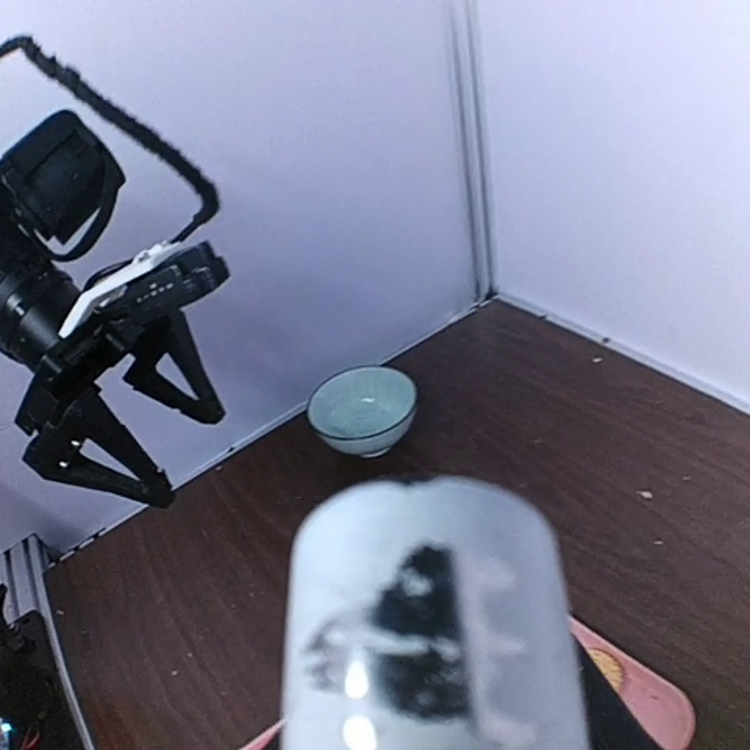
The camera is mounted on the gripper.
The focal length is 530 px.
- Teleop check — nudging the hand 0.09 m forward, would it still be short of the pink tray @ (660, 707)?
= Yes.
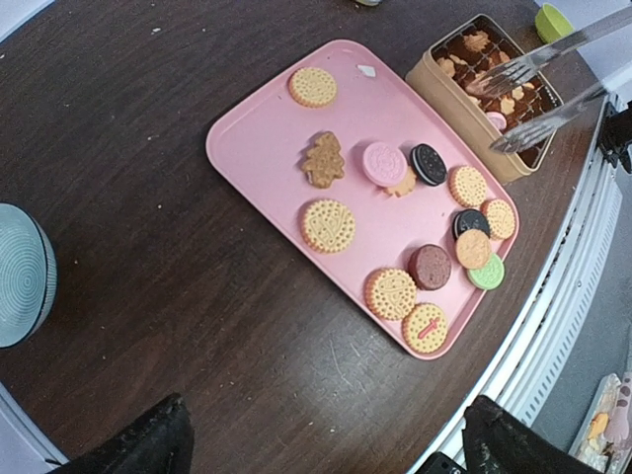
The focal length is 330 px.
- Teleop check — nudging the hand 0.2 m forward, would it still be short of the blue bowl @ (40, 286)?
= No.
